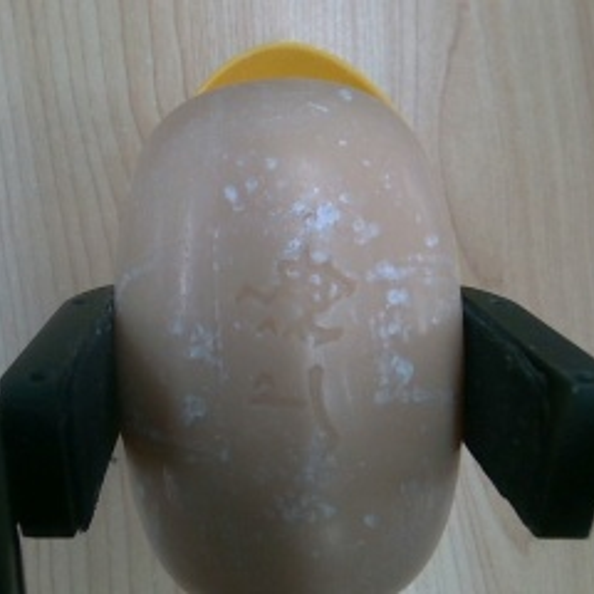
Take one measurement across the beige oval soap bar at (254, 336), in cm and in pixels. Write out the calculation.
Actual size ~ 5.4 cm
Endpoints: (117, 336), (459, 336)
Size in pixels = 459 - 117 = 342 px
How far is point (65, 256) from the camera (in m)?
0.183
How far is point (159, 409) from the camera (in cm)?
7.9
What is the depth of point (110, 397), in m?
0.085
